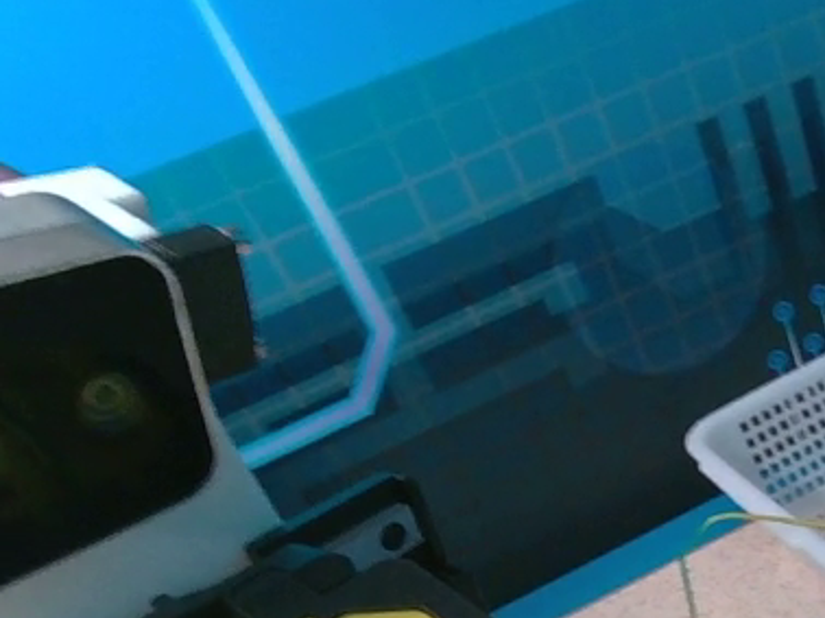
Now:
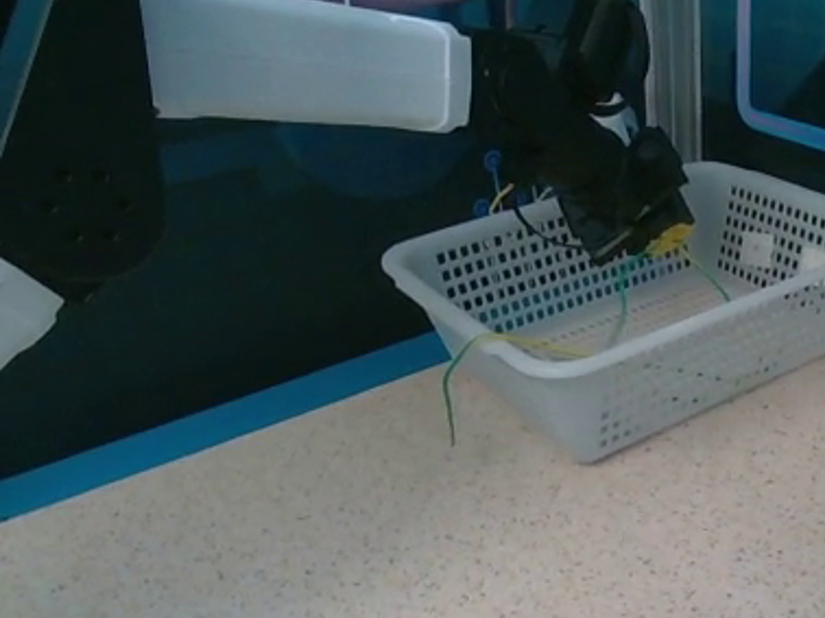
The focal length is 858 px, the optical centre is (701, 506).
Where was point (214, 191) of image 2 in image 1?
[531, 395]
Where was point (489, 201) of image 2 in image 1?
[785, 353]
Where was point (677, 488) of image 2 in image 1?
out of view
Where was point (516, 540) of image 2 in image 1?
out of view
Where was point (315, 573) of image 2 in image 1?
out of view
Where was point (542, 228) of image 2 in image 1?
out of view
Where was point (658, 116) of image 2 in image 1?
out of view
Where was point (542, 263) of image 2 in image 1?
out of view
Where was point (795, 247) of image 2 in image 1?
out of view
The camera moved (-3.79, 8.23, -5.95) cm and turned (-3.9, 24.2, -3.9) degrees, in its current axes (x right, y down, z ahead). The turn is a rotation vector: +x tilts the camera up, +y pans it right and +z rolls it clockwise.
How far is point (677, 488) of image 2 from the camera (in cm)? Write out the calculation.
Match in image 1: out of view, so can't triangulate
Depth by eye ≈ 59.2 cm
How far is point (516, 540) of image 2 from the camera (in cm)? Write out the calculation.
Match in image 1: out of view, so can't triangulate
Depth by eye ≈ 55.1 cm
